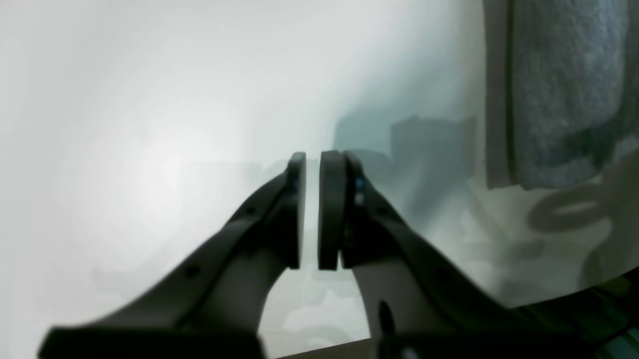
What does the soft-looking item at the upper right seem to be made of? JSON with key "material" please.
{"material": "fabric"}
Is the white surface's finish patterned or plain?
Plain, no pattern
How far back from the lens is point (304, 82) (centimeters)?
14.9 cm.
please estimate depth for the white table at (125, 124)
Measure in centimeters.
Somewhere near 14.7 cm.
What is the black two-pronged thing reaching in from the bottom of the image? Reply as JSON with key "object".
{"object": "robot gripper"}
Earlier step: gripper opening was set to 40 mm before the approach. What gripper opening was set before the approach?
The gripper opening was set to 40 mm.
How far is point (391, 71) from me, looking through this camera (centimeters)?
Depth: 15.2 cm.
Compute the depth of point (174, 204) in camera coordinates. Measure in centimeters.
Point (174, 204) sits about 16.5 cm away.
